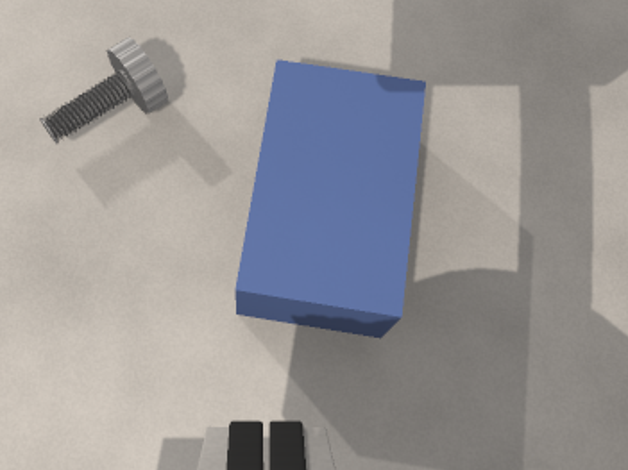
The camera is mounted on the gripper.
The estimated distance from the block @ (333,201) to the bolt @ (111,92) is 65 mm.
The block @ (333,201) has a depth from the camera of 162 mm.
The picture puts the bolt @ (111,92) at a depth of 180 mm.
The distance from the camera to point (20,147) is 185 mm.
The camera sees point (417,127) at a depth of 169 mm.
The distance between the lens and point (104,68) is 195 mm.
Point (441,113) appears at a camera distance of 199 mm.
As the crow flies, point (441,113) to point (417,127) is 33 mm.
